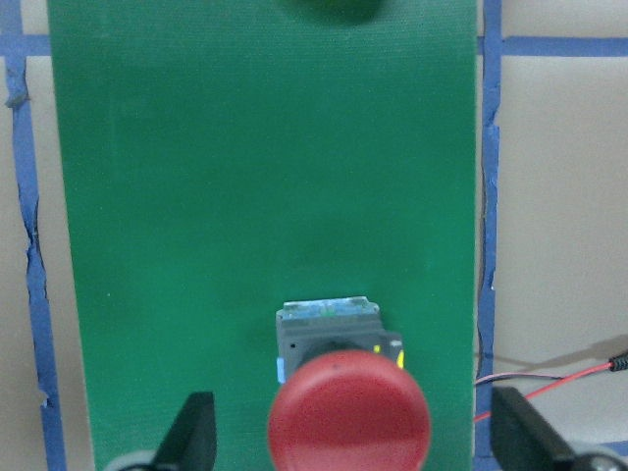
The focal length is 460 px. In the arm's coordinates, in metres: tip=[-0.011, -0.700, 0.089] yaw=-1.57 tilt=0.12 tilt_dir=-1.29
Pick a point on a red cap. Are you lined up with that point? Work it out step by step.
Red cap: pixel (349, 411)
Going straight down, the gripper lands at: (349, 399)
Error right in the picture ≈ -0.003 m
Error up in the picture ≈ 0.003 m
Picture right, in the arm's axes = (cos(yaw), sin(yaw)) = (cos(-1.57), sin(-1.57)) = (0.001, -1.000)
Picture up, in the arm's axes = (-sin(yaw), cos(yaw)) = (1.000, 0.001)
Move = error right × picture right + error up × picture up = -0.003 × (0.001, -1.000) + 0.003 × (1.000, 0.001) = (0.003, 0.003) m
Goal = tip + move = (-0.011, -0.700) + (0.003, 0.003) = (-0.008, -0.697) m
Length of the move = √(0.003² + 0.003²) = 0.004 m
Lined up (within 0.02 m)? 0.004 < 0.02, so yes
